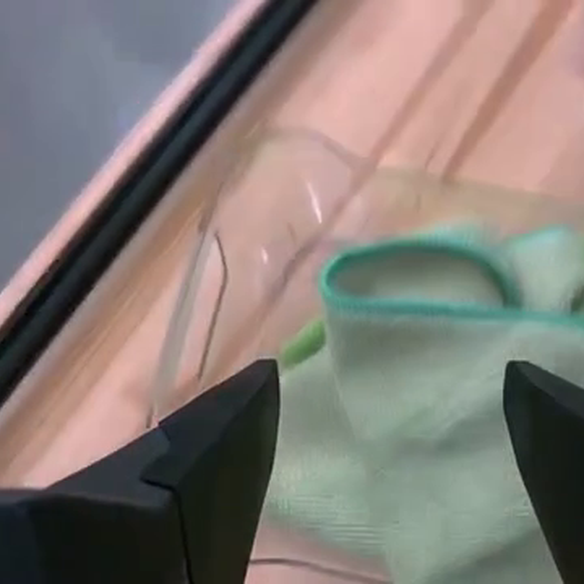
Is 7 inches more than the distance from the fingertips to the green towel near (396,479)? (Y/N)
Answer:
Y
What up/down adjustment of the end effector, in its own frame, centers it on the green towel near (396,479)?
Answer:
down 3.0 inches
